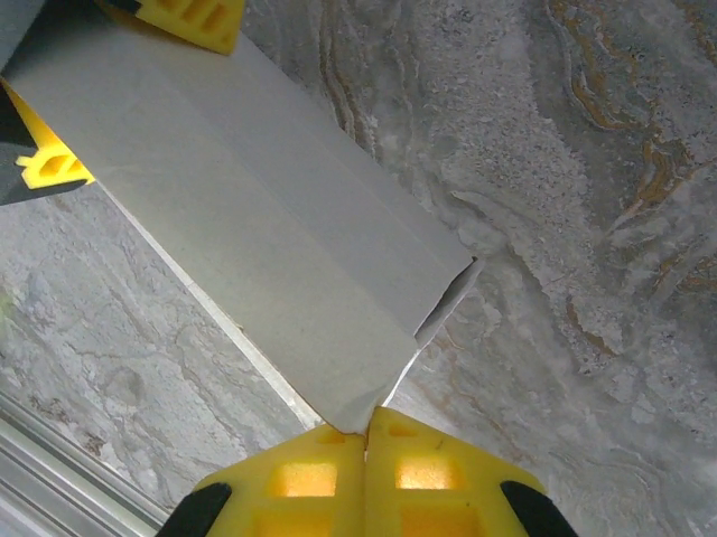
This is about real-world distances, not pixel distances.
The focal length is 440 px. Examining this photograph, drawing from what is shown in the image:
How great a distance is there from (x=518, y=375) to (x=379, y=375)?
0.175 m

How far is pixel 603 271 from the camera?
0.719ft

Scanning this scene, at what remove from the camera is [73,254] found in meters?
0.298

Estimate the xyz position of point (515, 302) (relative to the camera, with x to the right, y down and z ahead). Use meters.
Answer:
(0.083, 0.018, 0.232)

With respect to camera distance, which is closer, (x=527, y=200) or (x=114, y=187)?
(x=114, y=187)

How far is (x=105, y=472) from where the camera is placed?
1.086 ft

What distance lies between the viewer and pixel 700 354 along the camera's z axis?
0.215 m

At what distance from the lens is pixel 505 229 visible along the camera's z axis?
0.227 m

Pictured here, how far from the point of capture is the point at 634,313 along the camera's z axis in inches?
8.63

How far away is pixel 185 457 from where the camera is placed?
0.308m

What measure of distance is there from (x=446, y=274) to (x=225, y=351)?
209 millimetres

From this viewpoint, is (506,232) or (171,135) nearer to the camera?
(171,135)

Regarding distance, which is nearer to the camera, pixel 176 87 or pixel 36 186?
pixel 176 87

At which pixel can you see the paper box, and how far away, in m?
(258,224), 0.098 m

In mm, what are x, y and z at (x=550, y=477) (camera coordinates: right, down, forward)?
(108, 118, 246)

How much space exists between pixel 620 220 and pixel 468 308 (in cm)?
8.6

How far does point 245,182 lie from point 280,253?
0.019 m

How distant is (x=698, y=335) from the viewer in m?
0.214
